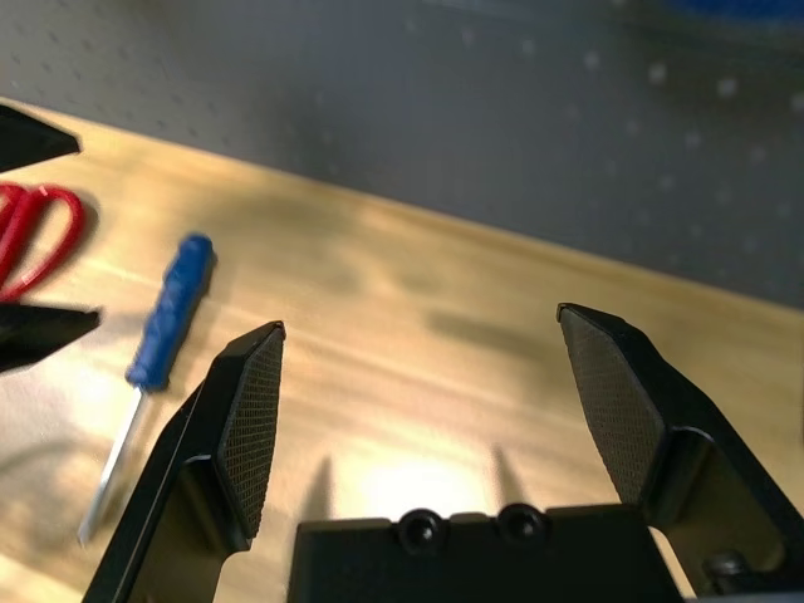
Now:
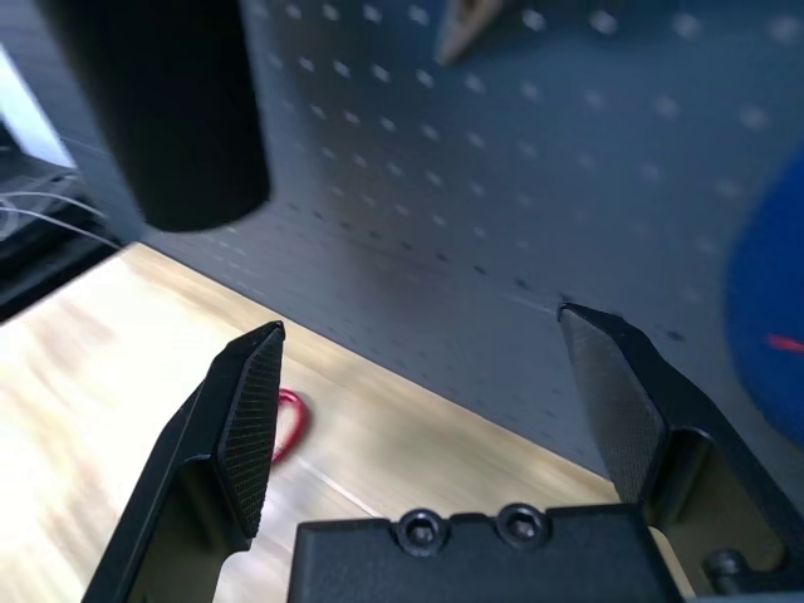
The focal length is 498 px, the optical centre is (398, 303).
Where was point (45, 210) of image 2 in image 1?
out of view
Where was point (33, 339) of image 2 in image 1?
out of view
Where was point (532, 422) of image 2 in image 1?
[353, 165]
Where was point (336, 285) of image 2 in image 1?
[76, 26]
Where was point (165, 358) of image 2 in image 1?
out of view
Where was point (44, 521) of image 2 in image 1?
out of view
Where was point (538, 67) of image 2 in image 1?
out of view
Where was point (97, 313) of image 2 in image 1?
out of view
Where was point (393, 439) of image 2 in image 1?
[203, 218]
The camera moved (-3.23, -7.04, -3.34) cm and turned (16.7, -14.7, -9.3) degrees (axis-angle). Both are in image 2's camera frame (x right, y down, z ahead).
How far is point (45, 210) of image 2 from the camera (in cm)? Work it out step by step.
Match in image 1: out of view, so can't triangulate
Depth: about 73.7 cm
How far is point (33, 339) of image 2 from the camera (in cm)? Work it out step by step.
Match in image 1: out of view, so can't triangulate
Depth: about 48.1 cm
